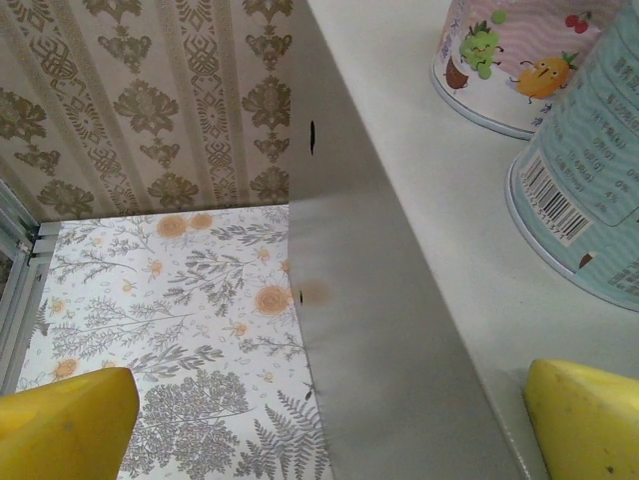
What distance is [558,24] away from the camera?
0.397ft

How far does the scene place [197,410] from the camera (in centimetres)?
40.8

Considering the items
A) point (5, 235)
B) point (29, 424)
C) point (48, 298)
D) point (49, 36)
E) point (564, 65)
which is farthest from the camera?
point (5, 235)

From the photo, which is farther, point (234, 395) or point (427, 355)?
point (234, 395)

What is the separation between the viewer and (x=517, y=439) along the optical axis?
89 mm

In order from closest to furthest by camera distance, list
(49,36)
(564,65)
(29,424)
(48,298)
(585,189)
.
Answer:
(29,424) → (585,189) → (564,65) → (49,36) → (48,298)

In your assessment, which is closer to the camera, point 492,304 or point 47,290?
point 492,304

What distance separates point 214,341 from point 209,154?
238mm

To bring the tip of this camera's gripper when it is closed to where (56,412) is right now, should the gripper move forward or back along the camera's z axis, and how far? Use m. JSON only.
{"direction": "back", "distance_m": 0.024}

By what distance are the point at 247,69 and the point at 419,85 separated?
0.31m

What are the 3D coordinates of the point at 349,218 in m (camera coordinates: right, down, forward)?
(0.012, -0.010, 0.180)

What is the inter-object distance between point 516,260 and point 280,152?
44.2 centimetres

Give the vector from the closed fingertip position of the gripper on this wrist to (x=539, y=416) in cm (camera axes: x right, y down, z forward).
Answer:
(4.8, 0.6, -0.5)

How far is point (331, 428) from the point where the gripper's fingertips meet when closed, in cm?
27.5

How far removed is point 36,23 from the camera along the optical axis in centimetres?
35.3

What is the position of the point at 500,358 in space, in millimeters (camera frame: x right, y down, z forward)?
(46, 30, 100)

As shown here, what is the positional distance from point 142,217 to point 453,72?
50.1 centimetres

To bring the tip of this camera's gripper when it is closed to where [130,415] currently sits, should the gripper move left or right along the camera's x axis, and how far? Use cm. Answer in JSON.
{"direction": "left", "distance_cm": 4.8}

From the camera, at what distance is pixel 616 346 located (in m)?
0.10

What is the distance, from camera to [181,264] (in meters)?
0.51

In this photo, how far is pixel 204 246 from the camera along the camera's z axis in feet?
1.73

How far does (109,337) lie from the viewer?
17.54 inches

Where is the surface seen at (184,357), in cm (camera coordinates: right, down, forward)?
(-15.7, 13.2, 43.9)

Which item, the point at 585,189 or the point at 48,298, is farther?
the point at 48,298

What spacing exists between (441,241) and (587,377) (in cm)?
5.3

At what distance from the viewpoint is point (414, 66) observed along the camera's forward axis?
6.94 inches

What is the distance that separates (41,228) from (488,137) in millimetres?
604
